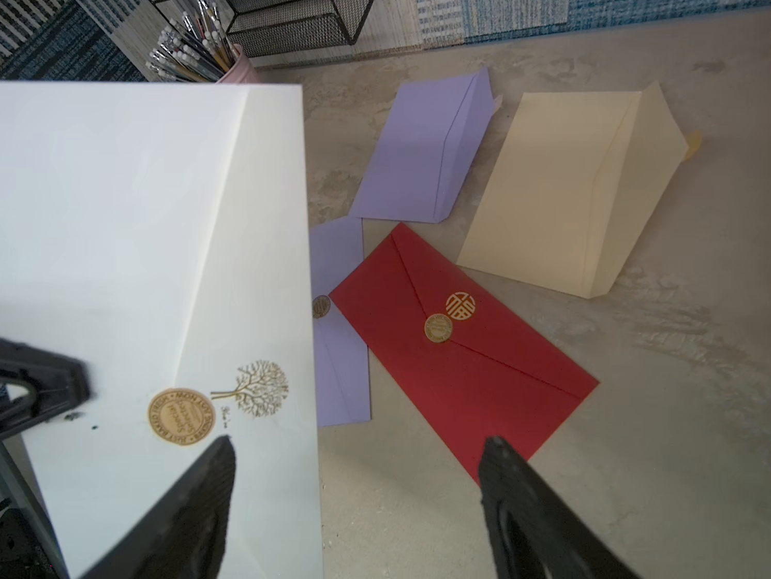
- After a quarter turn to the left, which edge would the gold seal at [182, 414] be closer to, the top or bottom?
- Bottom.
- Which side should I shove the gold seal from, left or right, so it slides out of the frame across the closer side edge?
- Right.
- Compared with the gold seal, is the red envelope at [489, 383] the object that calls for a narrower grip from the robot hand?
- No.
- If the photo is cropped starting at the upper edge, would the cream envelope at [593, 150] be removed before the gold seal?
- Yes.
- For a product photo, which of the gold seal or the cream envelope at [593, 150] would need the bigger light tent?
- The cream envelope.
